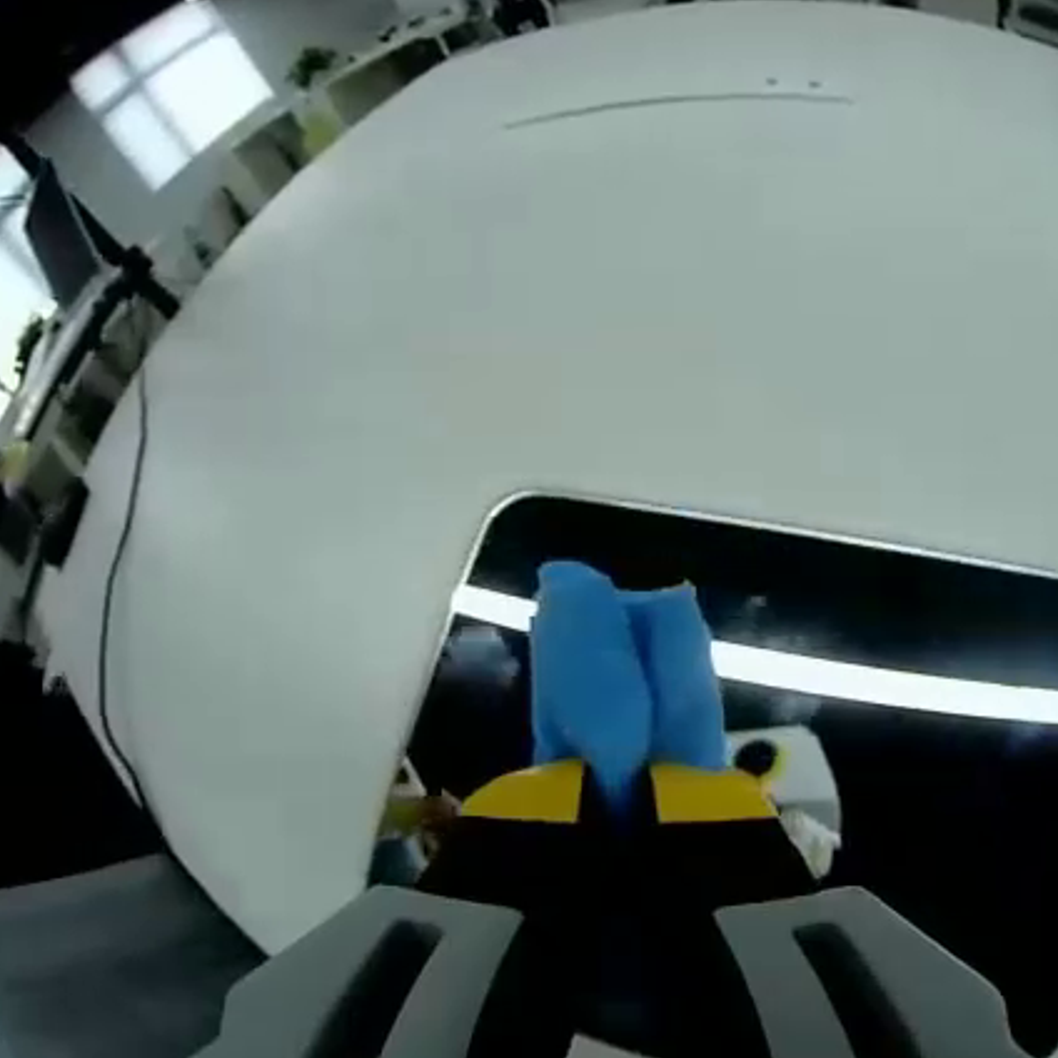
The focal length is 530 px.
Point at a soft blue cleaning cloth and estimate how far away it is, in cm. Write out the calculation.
Pixel: (625, 679)
Endpoints: (532, 684), (717, 684)
Size in the image = 717 - 532 = 185 px
Physical size: about 4.2 cm
Distance = focal length * physical size / size in the image = 530 * 4.2 / 185 = 12.0 cm
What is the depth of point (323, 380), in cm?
25.9
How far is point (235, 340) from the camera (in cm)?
34.4
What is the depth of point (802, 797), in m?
0.112
